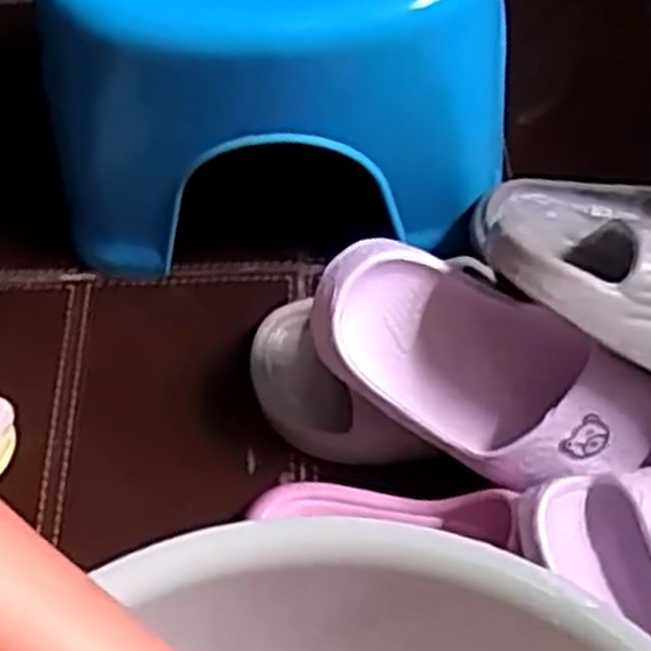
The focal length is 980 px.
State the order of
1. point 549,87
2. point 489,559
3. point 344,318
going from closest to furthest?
point 489,559 < point 344,318 < point 549,87

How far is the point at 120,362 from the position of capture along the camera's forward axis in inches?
26.29

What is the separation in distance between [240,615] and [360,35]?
324 millimetres

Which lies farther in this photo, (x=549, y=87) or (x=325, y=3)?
(x=549, y=87)

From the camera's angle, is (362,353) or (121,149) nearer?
(362,353)

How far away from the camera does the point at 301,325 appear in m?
0.64

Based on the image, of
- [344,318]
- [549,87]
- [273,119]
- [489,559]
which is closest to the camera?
[489,559]

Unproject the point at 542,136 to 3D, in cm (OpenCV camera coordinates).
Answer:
(21.9, -19.1, 98.4)

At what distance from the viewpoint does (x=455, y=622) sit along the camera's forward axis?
52.1 cm

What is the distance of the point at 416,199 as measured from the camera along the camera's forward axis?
2.102ft

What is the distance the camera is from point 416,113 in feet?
1.99

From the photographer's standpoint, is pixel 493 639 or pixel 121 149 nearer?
pixel 493 639

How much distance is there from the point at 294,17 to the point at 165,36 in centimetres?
7.3

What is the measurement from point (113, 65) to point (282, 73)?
107 mm

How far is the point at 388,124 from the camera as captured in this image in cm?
59.2

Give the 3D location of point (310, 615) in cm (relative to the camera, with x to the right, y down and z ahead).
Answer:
(-0.8, 15.6, 52.9)

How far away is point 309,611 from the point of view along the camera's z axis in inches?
20.88

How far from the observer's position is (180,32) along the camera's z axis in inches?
21.19

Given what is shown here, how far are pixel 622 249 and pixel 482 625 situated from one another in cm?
21.7

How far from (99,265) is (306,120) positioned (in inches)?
7.81

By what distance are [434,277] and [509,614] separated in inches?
7.15

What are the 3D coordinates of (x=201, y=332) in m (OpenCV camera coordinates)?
(-0.084, 0.004, 0.663)

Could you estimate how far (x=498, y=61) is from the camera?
641mm
